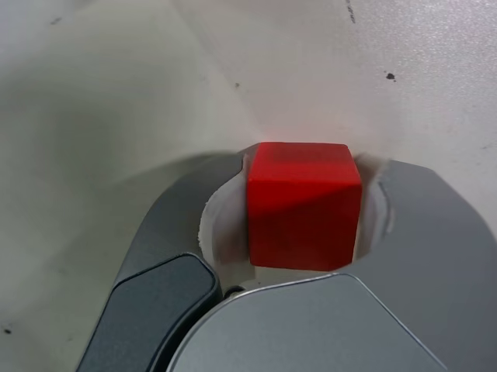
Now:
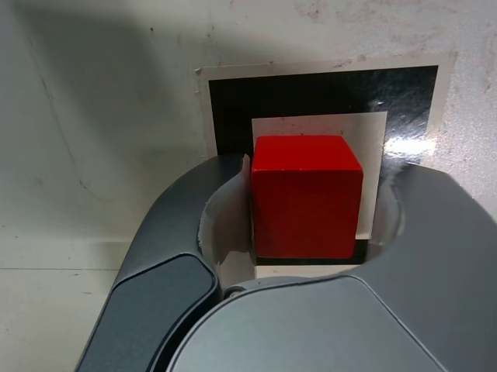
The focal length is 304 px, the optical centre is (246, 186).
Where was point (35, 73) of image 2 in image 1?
out of view
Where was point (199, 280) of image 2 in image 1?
on the gripper
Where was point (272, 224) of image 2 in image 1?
moved
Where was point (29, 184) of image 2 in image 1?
out of view
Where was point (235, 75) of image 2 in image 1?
out of view
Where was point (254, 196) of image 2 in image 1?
moved
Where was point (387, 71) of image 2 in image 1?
out of view
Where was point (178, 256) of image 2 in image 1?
on the gripper
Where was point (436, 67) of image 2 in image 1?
out of view
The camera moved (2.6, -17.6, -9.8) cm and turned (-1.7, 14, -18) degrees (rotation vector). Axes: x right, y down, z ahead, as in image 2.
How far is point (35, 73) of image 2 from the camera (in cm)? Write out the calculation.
In image 1: out of view, so can't triangulate
Estimated depth ≈ 14.0 cm
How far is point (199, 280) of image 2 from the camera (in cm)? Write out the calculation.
In image 1: it moves with the camera, so can't triangulate
Estimated depth ≈ 6.8 cm
